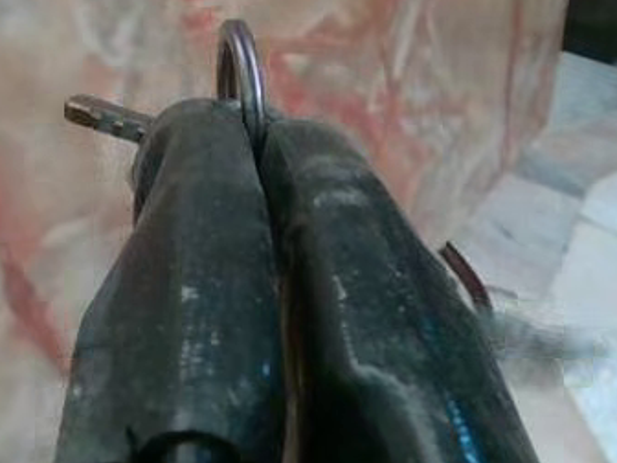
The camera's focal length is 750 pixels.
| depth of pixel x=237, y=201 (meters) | 0.068 |
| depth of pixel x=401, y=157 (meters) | 0.668 |
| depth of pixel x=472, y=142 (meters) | 0.802 |
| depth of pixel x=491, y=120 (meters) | 0.823 |
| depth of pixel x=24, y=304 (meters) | 0.369 |
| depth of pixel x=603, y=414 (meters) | 0.975 |
